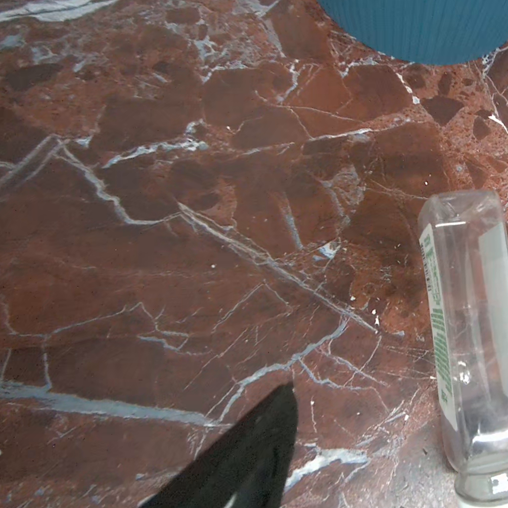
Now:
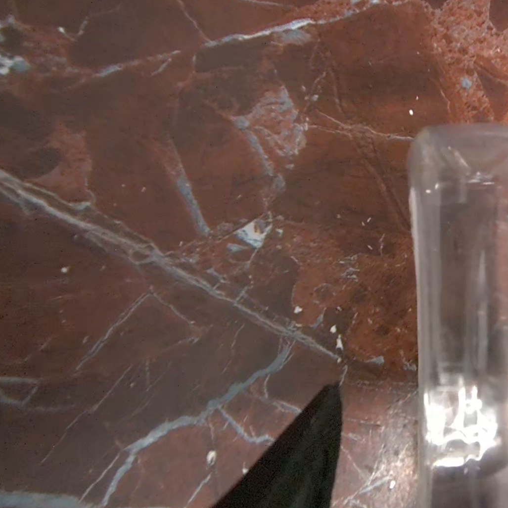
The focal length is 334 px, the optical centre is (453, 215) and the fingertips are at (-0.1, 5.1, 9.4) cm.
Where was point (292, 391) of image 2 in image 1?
[345, 350]
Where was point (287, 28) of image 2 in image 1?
[356, 133]
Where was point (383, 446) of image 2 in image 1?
[401, 391]
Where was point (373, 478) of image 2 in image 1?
[394, 412]
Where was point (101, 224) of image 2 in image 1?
[238, 240]
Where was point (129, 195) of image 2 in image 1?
[257, 223]
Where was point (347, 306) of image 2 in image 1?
[383, 298]
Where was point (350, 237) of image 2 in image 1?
[387, 255]
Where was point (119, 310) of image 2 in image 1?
[243, 293]
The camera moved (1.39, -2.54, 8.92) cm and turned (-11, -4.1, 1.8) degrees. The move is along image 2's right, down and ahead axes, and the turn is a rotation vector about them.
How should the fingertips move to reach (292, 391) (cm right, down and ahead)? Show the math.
Match in image 1: (345, 350)
Lens distortion: small
Without the rotation = (345, 350) rotated by (11, 4.1, -1.8) degrees = (379, 281)
Disparity in y = 281 − 391 = -110 px
Pixels from centre = 281 − 215 = 66 px
Depth = (focal length × move down − pixels from centre × move ahead) ÷ disparity = (334 × (-2.54) − 66 × 8.92) ÷ (-110) = (-848.36 − 588.72) ÷ (-110) = -1437.08 ÷ (-110) = 13.1 cm
Right of the camera ≈ -6.3 cm
Down from the camera ≈ 6.5 cm
From the fingertips = (right, down, depth) − fingertips = (-6.3, 6.5, 13.1) − (-0.1, 5.1, 9.4) = (-6.2, 1.4, 3.7) cm
Would the fingertips close on that exact spot? no
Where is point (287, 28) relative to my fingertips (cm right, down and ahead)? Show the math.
Match in image 1: (356, 133)
Lens distortion: small
Without the rotation = (356, 133) rotated by (11, 4.1, -1.8) degrees = (372, 66)
Disparity in x = 372 − 287 = 85 px
Pixels from centre = 372 − 453 = -81 px
Depth = (focal length × move right − pixels from centre × move ahead) ÷ disparity = (334 × 1.39 − (-81) × 8.92) ÷ 85 = (464.26 − (-722.52)) ÷ 85 = 1186.78 ÷ 85 = 14.0 cm
Right of the camera ≈ -7.0 cm
Down from the camera ≈ -7.3 cm
From the fingertips = (right, down, depth) − fingertips = (-7.0, -7.3, 14.0) − (-0.1, 5.1, 9.4) = (-6.9, -12.4, 4.6) cm
Would the fingertips close on that exact spot? no
